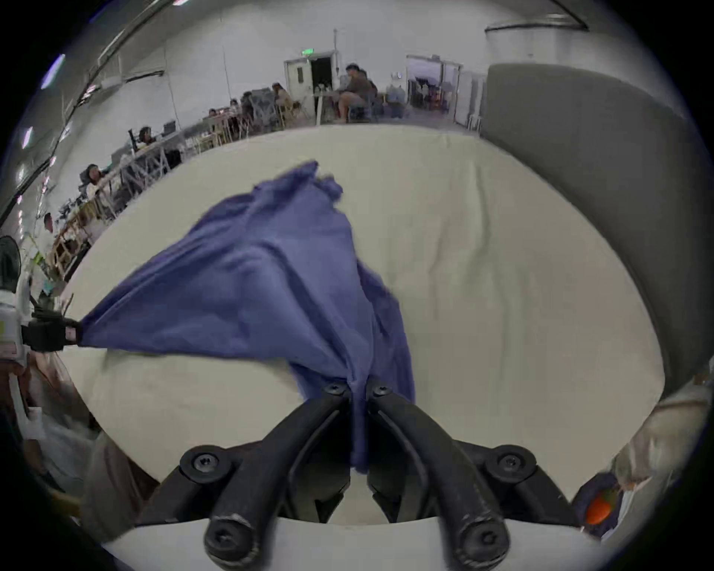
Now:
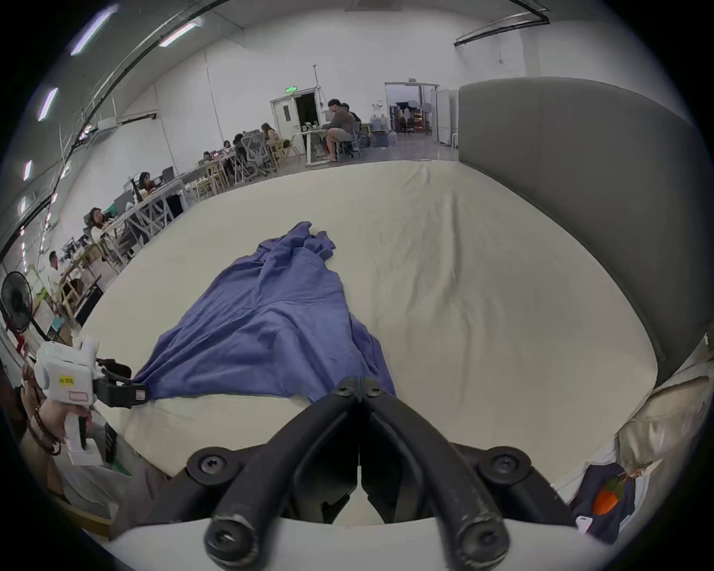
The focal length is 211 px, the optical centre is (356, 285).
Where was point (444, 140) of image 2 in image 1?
[461, 121]
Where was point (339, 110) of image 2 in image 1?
[356, 74]
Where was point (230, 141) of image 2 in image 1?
[238, 99]
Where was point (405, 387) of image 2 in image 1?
[425, 358]
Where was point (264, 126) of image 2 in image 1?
[275, 86]
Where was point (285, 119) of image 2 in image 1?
[298, 80]
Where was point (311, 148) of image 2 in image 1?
[322, 111]
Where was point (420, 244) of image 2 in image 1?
[443, 200]
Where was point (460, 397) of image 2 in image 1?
[495, 381]
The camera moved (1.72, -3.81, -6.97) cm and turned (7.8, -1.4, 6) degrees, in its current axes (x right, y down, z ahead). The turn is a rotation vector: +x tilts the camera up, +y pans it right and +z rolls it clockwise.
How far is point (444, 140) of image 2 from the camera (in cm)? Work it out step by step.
Match in image 1: (461, 121)
Lens distortion: too large to triangulate
Depth ≈ 513.2 cm
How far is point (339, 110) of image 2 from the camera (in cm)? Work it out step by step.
Match in image 1: (356, 74)
Lens distortion: too large to triangulate
Depth ≈ 293.4 cm
